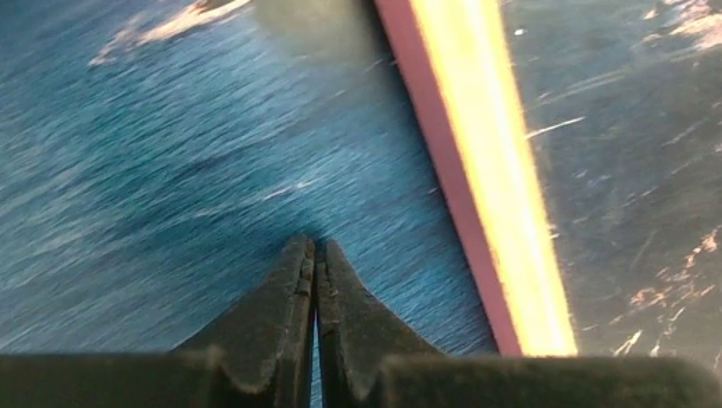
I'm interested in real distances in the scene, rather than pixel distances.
### Please determine how far apart pixel [75, 349] and pixel [518, 380] are.
About 0.135 metres.

### Looking at this photo, what's the depth of pixel [53, 99]?
About 0.111 metres.

### Camera-to-pixel [75, 349] range?
About 0.141 metres.

### Between pixel [67, 53] and pixel [701, 138], which is at greater depth?
Pixel [701, 138].

### From where this photo was taken, how far away is pixel [290, 20]?
About 0.120 metres.

